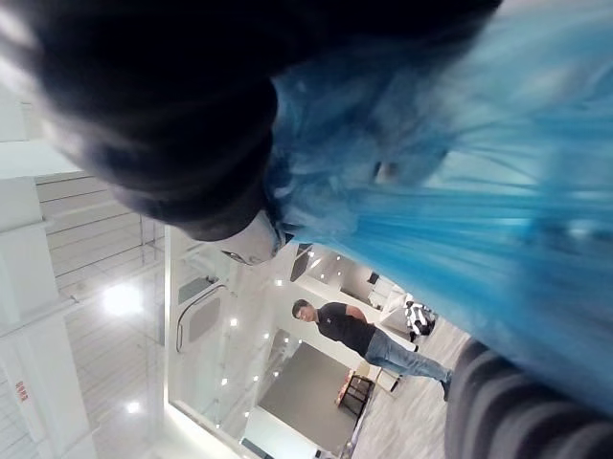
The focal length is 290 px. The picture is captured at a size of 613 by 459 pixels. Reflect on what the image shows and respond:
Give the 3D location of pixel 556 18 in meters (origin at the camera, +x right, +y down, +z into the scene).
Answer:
(0.044, -0.038, 0.048)

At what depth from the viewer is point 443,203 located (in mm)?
64

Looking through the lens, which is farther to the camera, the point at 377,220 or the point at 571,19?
the point at 377,220

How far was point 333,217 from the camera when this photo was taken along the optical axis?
0.291 ft

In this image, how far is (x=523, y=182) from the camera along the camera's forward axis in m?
0.061

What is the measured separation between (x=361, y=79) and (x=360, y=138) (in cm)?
1.3

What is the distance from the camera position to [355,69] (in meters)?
0.065

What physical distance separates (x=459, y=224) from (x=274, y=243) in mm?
61

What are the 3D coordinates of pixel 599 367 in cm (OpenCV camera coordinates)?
(5.8, 2.5, 5.4)

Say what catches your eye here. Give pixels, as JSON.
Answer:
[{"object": "person", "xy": [353, 331]}]

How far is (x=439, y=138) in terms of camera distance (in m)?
0.061

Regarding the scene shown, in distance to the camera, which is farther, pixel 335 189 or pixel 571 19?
pixel 335 189

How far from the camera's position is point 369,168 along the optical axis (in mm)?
71

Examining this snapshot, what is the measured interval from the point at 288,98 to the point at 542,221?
0.228ft

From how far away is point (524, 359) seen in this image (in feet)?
0.205

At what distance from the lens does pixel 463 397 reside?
0.209 feet

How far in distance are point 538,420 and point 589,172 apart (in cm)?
4.7
